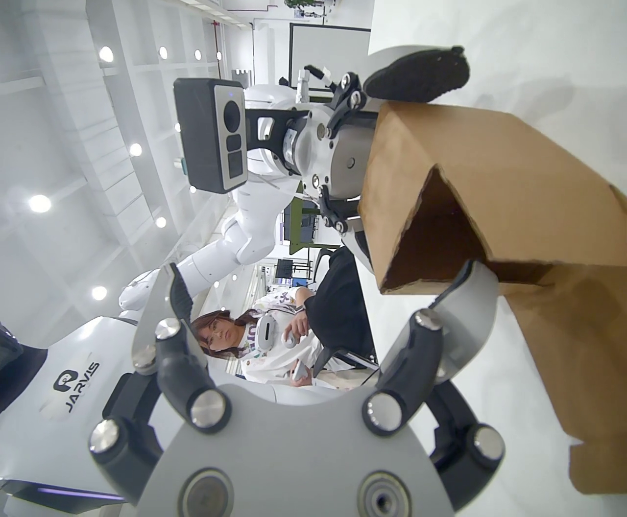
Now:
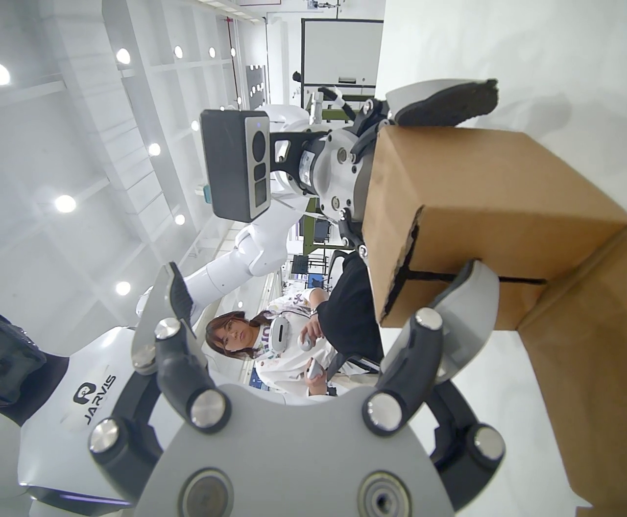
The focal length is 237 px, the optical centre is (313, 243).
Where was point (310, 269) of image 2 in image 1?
[294, 273]
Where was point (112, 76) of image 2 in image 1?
[94, 74]
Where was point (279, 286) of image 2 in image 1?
[263, 290]
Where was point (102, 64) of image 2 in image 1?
[83, 62]
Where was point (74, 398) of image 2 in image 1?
[54, 386]
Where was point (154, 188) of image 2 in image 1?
[134, 189]
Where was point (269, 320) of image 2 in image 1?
[255, 318]
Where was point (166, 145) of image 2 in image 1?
[148, 146]
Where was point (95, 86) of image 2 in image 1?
[76, 84]
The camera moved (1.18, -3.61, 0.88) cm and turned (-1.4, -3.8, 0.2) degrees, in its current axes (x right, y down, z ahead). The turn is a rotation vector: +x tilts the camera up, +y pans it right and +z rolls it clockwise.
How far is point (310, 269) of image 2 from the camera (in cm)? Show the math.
In image 1: (294, 273)
Lens distortion: small
Corrected for the turn = (294, 273) rotated by (1.4, 3.8, -0.2) degrees = (310, 267)
Shift in y = 267 - 269 = -2 px, too small to triangulate
Depth by eye ≈ 585.4 cm
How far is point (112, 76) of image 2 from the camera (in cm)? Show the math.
In image 1: (94, 74)
Lens distortion: too large to triangulate
Depth by eye ≈ 356.9 cm
